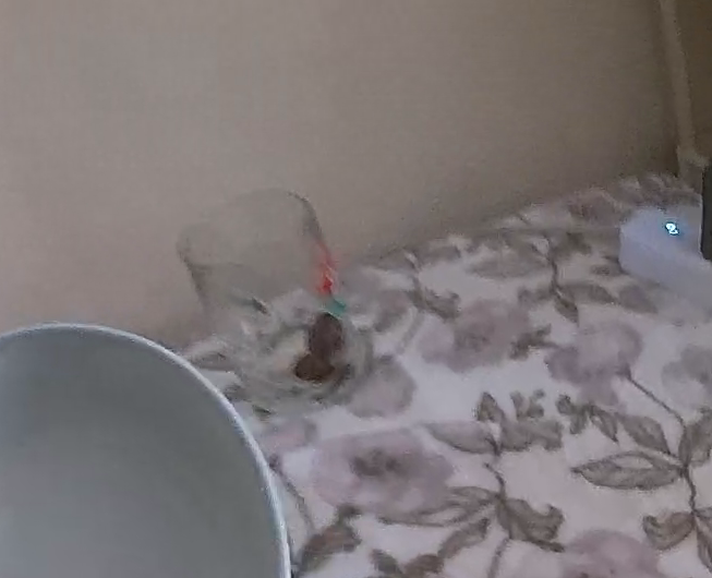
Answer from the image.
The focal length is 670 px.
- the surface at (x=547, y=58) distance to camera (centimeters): 53.2
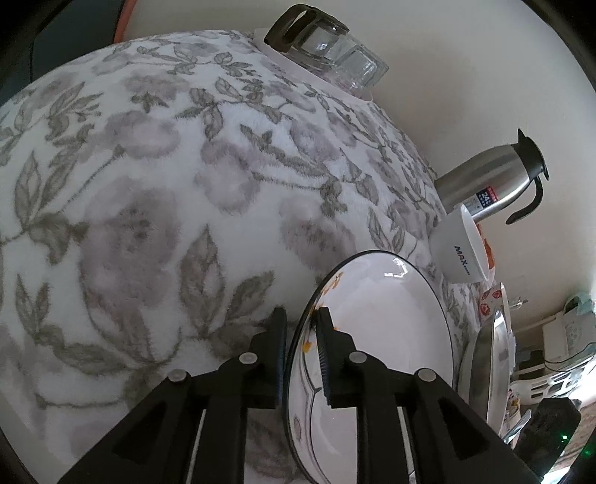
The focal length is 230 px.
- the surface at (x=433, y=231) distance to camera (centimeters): 28.3
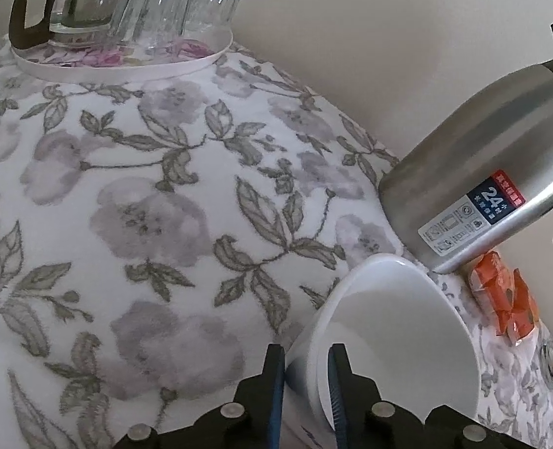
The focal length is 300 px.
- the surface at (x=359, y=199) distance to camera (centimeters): 26.6
